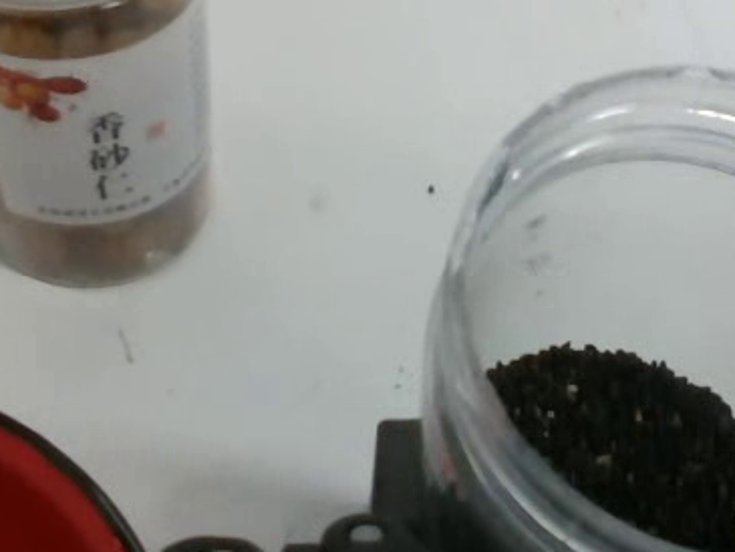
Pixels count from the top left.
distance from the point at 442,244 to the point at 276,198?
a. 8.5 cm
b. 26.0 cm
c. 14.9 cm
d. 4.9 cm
d
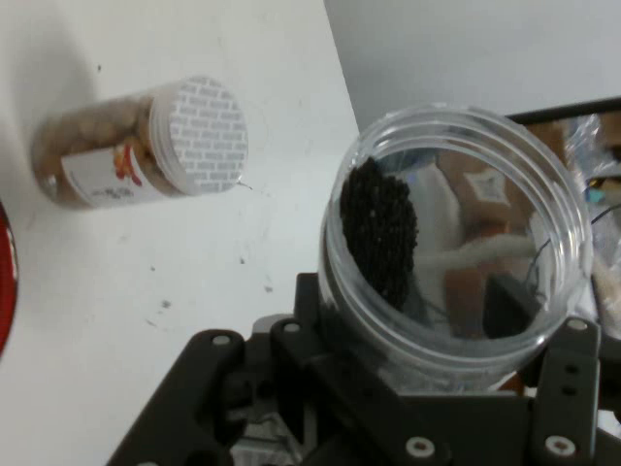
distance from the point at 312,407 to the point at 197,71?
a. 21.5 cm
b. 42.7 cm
b
